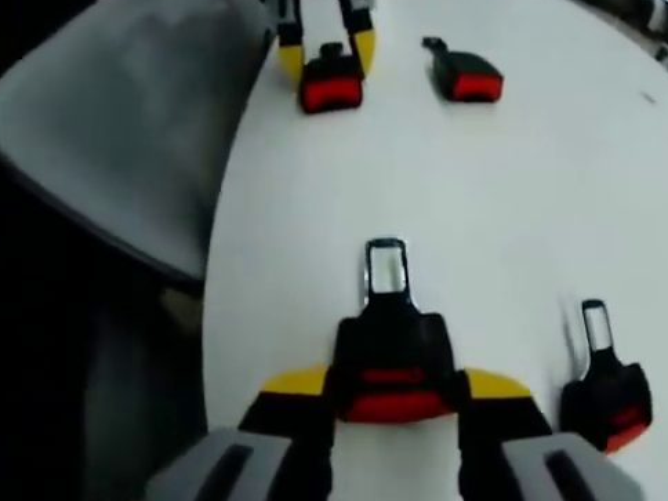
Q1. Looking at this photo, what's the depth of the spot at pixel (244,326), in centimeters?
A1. 14.5 centimeters.

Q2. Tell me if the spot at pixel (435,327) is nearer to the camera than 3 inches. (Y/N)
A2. N.

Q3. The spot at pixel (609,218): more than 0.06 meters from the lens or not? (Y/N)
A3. Y.

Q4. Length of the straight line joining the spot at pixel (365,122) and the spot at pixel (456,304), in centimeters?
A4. 15.0 centimeters.

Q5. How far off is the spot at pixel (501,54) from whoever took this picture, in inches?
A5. 10.3 inches.

